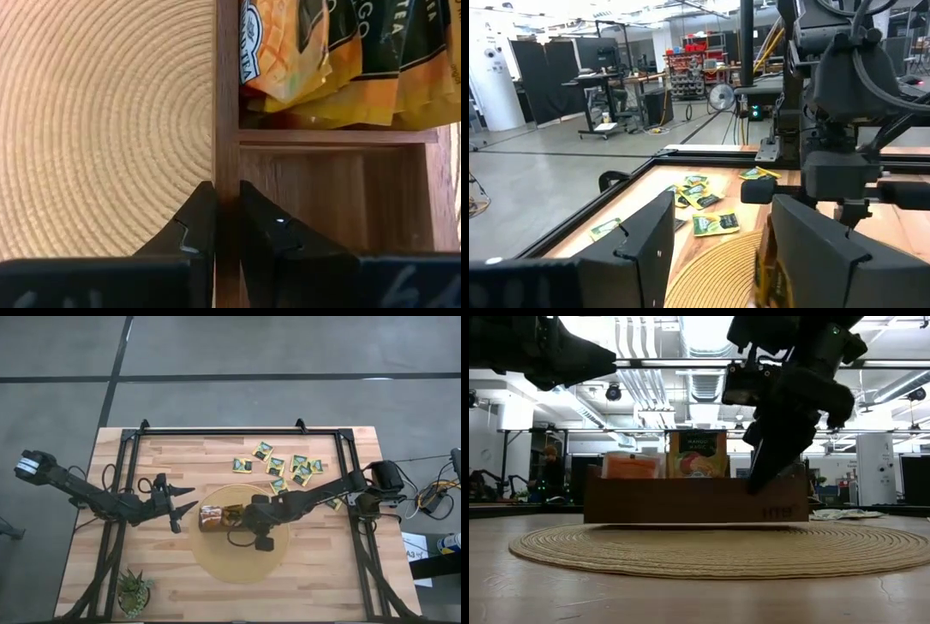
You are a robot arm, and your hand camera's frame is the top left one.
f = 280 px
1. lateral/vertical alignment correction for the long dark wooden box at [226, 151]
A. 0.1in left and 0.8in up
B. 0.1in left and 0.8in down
A. 0.1in left and 0.8in up
